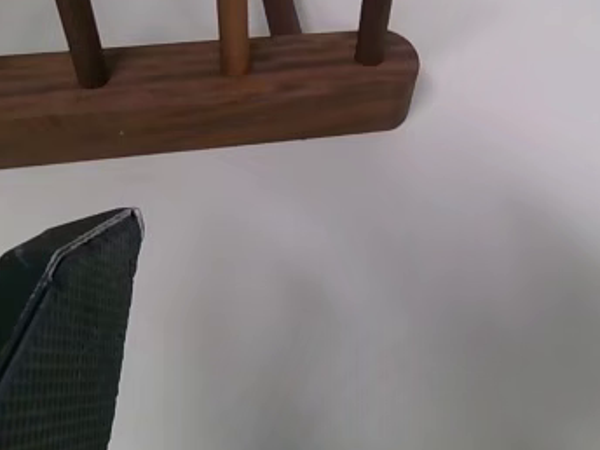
what is distance between the point at [39, 250] and the point at [75, 149]
a. 11 centimeters
b. 24 centimeters
Answer:
a. 11 centimeters
Quick one: depth of the point at [39, 250]?
a. 14 centimeters
b. 8 centimeters
Answer:
b. 8 centimeters
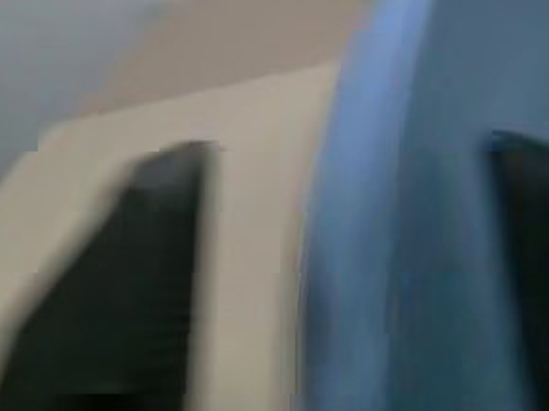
what is distance between the point at [120, 65] and the point at [508, 252]
a. 40 centimeters
b. 72 centimeters
Answer:
b. 72 centimeters
Quick one: depth of the point at [508, 252]?
a. 6 centimeters
b. 9 centimeters
c. 4 centimeters
d. 12 centimeters
Answer:
b. 9 centimeters
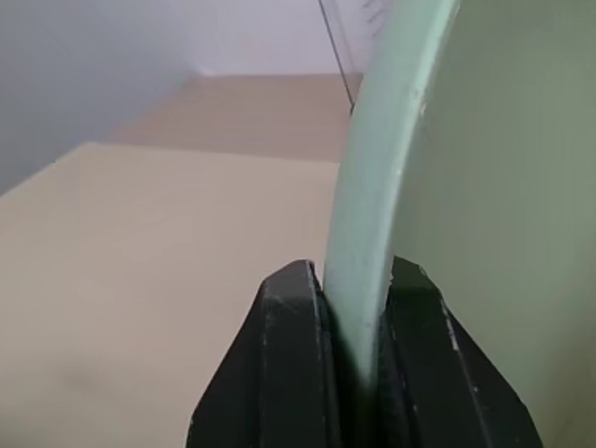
what is distance between the point at [426, 92] and the point at [407, 186]
[centimetres] A rough figure will do.
Answer:
1 centimeter.
Quick one: depth of the point at [426, 92]?
a. 7 centimeters
b. 4 centimeters
Answer:
a. 7 centimeters
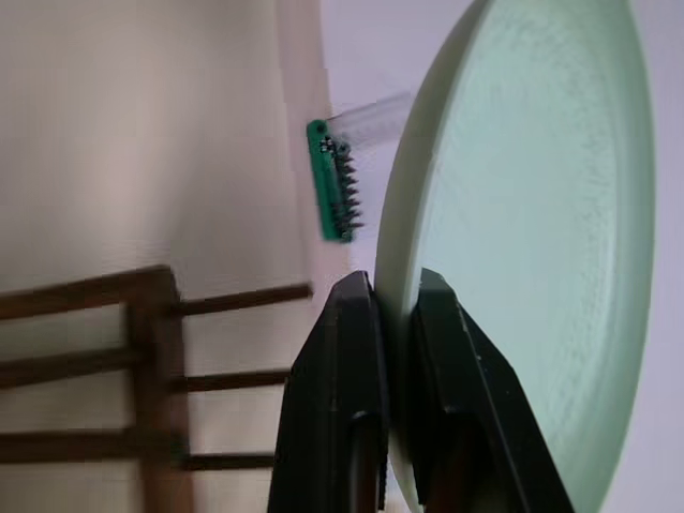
what is distance between the point at [447, 295] and the point at [432, 92]
a. 4 centimeters
b. 6 centimeters
c. 2 centimeters
Answer:
a. 4 centimeters
Quick one: depth of the point at [569, 288]?
a. 19 centimeters
b. 5 centimeters
c. 8 centimeters
d. 12 centimeters
Answer:
a. 19 centimeters
